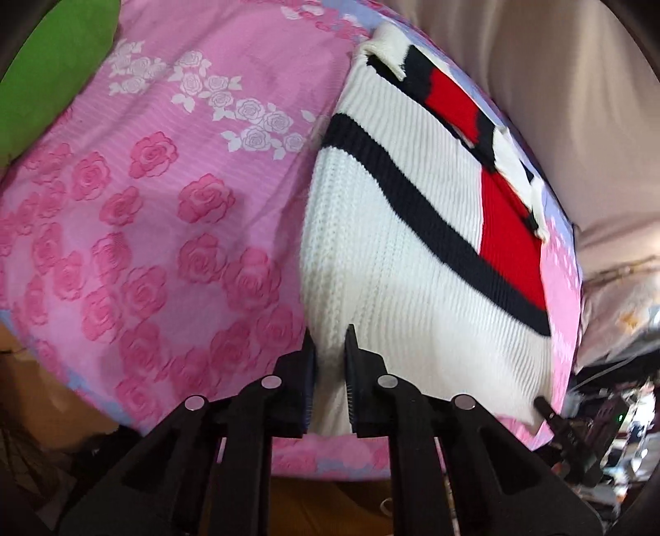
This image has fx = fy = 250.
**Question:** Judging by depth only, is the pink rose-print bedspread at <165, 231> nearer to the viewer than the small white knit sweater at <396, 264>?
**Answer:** yes

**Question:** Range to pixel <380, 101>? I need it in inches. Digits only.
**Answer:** 8

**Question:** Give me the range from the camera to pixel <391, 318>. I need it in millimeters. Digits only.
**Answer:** 174

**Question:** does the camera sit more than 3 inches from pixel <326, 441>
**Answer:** yes

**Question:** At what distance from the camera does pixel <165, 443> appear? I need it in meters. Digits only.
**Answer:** 0.05

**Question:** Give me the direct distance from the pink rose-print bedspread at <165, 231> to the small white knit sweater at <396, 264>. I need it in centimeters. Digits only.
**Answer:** 16

